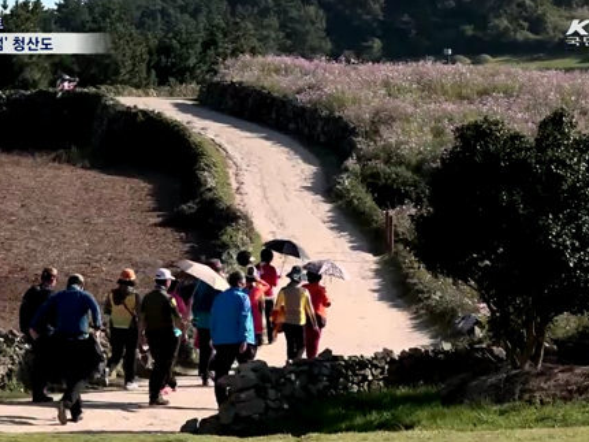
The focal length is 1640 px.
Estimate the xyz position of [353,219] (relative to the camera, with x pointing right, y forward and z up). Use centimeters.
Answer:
(137, 3840, 3)

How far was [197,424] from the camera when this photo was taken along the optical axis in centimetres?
1789

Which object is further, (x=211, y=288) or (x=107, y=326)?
(x=107, y=326)

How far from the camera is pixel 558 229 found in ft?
64.7

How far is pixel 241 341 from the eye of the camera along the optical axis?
1902 cm

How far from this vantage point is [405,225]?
3538 cm

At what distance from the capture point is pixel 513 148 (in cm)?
2031

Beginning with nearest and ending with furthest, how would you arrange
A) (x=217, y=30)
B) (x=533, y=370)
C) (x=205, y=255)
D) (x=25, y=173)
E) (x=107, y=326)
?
(x=533, y=370) < (x=107, y=326) < (x=205, y=255) < (x=25, y=173) < (x=217, y=30)

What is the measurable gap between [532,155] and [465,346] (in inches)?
108

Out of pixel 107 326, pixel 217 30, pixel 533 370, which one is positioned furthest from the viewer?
pixel 217 30

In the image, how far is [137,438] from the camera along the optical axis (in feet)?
44.6

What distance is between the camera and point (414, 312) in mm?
29394

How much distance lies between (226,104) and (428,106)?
975cm

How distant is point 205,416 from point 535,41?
6151 centimetres

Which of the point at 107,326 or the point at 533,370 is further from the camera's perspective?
the point at 107,326

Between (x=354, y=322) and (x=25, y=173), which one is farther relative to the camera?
(x=25, y=173)

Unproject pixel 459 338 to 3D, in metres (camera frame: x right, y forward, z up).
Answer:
(2.51, 24.96, -1.79)

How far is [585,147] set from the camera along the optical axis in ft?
67.5

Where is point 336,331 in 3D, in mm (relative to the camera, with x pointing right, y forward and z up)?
(730, 28278, -1908)

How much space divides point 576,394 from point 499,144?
3665mm

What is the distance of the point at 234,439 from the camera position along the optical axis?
14.5 m

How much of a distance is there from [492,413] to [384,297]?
1401 cm

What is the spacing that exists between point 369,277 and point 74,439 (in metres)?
20.3
